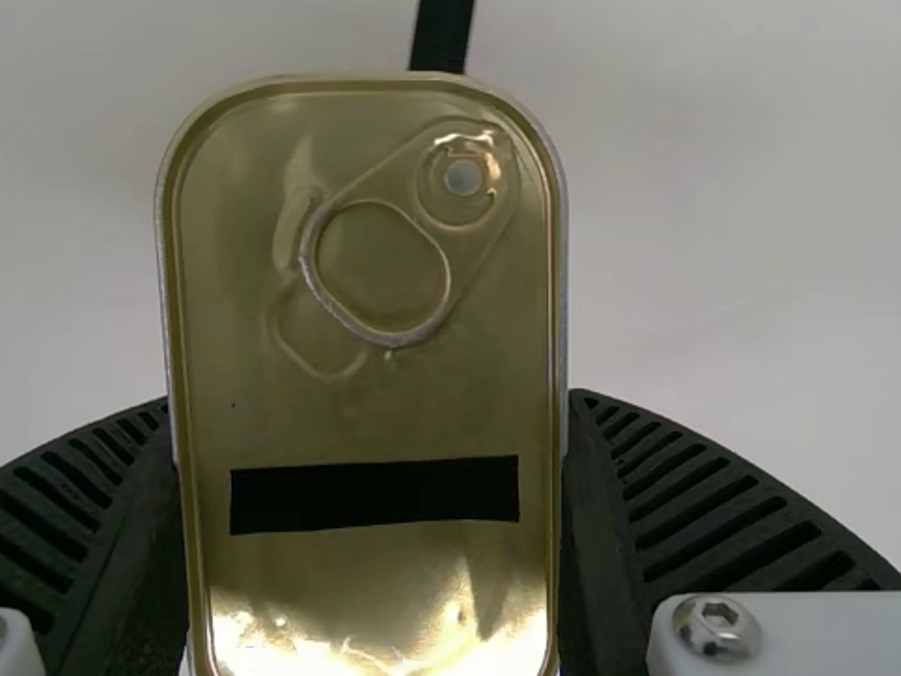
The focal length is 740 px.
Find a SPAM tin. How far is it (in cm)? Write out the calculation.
Position in the image: (374, 400)
Edge pixels: (171, 434), (566, 410)
Apparent size = √((566 - 171)² + (434 - 410)²) = 396 px
Real size ≈ 5.5 cm
Depth = focal length · real size / apparent size = 740 · 5.5 / 396 = 10.3 cm
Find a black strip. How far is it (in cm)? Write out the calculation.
Position in the image: (374, 495)
Edge pixels: (230, 502), (517, 488)
Apparent size = √((517 - 230)² + (502 - 488)²) = 287 px
Real size ≈ 4.1 cm
Depth = focal length · real size / apparent size = 740 · 4.1 / 287 = 10.6 cm
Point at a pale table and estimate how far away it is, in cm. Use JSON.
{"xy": [769, 195], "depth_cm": 25.2}
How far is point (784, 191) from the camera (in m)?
0.252
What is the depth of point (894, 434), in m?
0.261
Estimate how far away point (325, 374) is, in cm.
10.2
